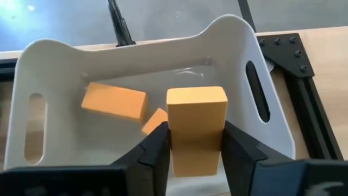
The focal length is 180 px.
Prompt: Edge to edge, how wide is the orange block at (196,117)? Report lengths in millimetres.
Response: around 27 mm

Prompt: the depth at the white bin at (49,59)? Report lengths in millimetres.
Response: around 160 mm

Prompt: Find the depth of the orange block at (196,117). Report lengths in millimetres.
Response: around 85 mm

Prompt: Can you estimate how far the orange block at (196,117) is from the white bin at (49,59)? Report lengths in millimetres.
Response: around 154 mm

